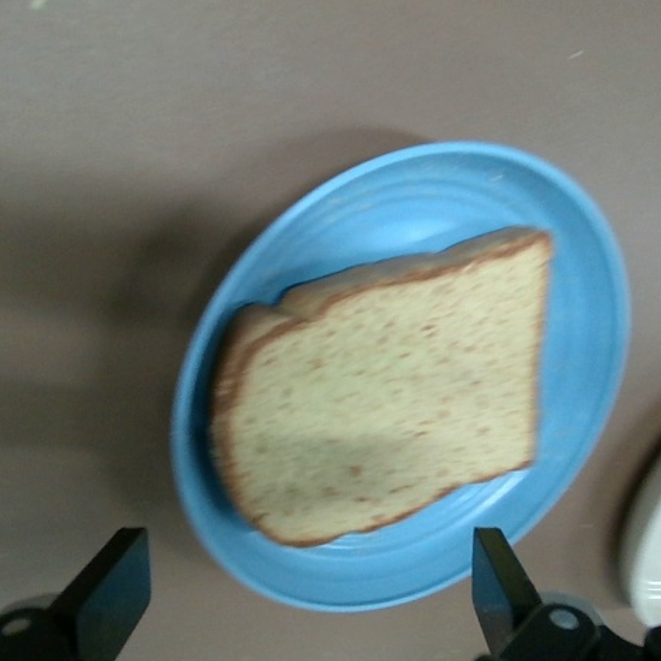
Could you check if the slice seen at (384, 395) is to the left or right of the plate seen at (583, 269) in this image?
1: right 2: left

2

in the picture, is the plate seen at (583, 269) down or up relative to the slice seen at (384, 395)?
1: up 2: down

1

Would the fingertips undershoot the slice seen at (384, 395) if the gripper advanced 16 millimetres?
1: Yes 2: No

1

